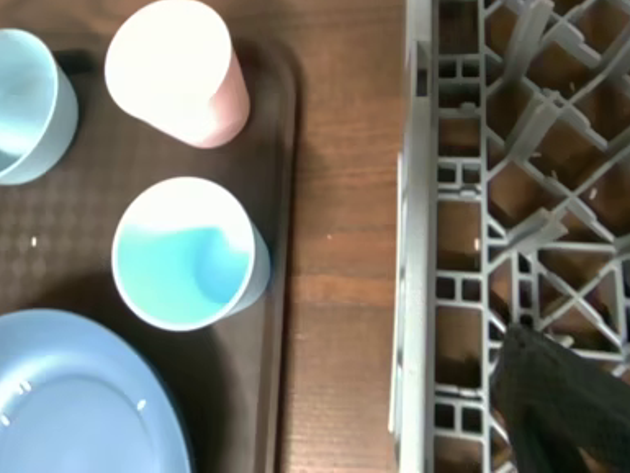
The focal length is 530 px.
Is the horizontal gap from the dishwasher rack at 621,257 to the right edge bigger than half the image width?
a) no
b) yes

a

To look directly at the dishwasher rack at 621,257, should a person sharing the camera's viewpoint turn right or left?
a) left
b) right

b

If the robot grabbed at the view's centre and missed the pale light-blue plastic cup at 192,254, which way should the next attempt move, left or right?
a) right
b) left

b

